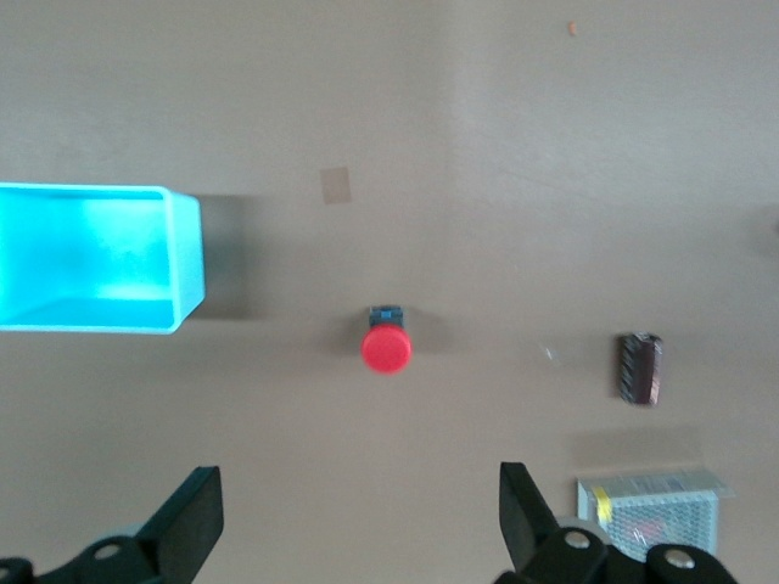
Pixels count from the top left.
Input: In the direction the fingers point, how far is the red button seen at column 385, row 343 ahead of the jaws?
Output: Estimated 194 millimetres.
